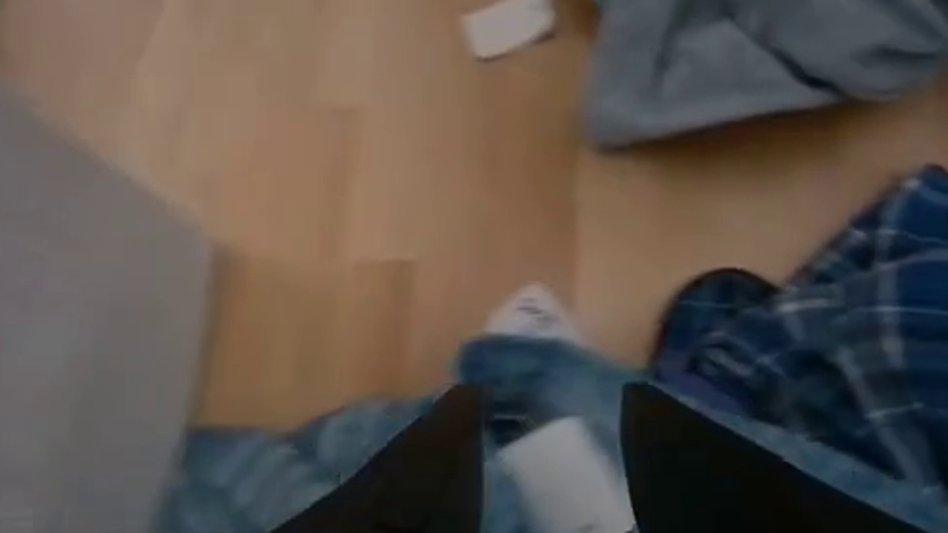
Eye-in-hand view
- the grey garment at (745,37) z-depth: 11 inches.
- gripper-frame in-plane fingertip move to the grey garment at (745,37): 4 inches right, 3 inches up.
